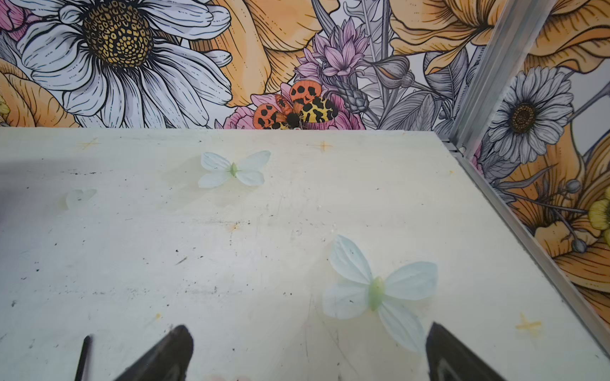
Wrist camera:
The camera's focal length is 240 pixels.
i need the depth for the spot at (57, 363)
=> Depth: 0.172 m.
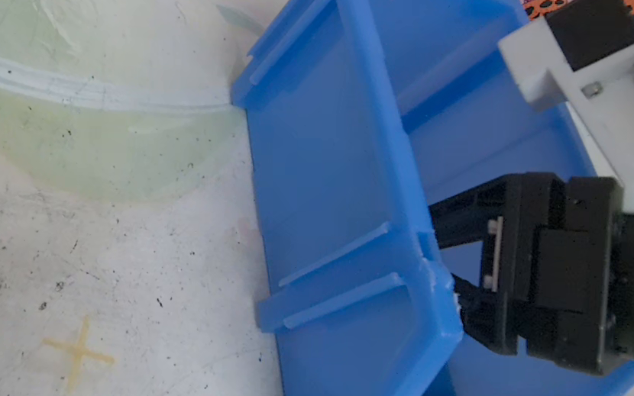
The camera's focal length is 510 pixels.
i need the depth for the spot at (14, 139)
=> Depth: 0.230 m.
